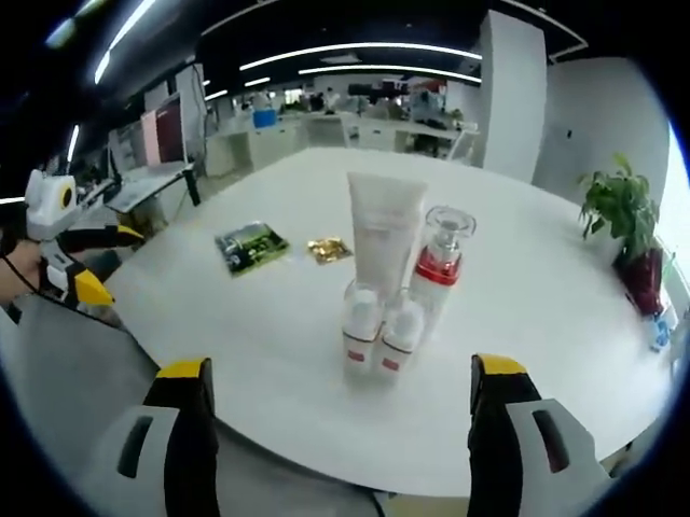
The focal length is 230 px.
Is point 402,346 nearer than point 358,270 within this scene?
Yes

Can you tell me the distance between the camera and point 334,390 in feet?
0.700

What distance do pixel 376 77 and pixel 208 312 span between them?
544.6 centimetres

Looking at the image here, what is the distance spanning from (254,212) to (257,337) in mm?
365

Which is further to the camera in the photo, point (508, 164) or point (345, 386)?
point (508, 164)

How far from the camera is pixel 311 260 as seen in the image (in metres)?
0.385

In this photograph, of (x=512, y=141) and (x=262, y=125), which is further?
(x=262, y=125)

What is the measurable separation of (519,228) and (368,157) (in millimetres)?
693

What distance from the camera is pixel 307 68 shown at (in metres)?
3.780

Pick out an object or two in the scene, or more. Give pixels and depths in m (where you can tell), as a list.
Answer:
- clear cap (450, 224)
- tall white tube (381, 242): 0.186 m
- round white table (518, 355): 0.216 m
- potted plant (618, 205)

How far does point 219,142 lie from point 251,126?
714 millimetres

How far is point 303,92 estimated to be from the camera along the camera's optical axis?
13.666 ft

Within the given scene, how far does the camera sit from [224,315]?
0.292 m

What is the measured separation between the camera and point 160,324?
269mm

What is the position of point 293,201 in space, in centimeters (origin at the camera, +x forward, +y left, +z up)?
(57.4, 12.2, 15.0)

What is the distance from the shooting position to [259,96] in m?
3.723

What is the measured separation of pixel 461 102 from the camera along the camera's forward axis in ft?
11.733

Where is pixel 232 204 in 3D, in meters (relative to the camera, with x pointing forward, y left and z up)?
(0.596, 0.313, 0.161)
